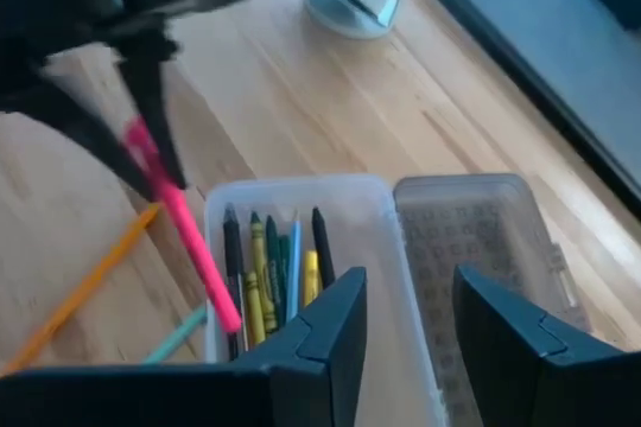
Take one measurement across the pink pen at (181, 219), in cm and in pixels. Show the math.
Physical span ≈ 12.3 cm
Edge pixels: (132, 125), (238, 329)
Span in pixels = √((238 − 132)² + (329 − 125)²) = 230 px
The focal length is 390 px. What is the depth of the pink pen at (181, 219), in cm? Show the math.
Distance from the camera = focal length × physical span ÷ span in pixels = 390 × 12.3 ÷ 230 = 20.9 cm
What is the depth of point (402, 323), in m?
0.290
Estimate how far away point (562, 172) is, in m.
0.413
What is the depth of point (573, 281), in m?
0.354
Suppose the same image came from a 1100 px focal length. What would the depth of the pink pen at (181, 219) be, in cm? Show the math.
Distance from the camera = focal length × physical span ÷ span in pixels = 1100 × 12.3 ÷ 230 = 58.8 cm
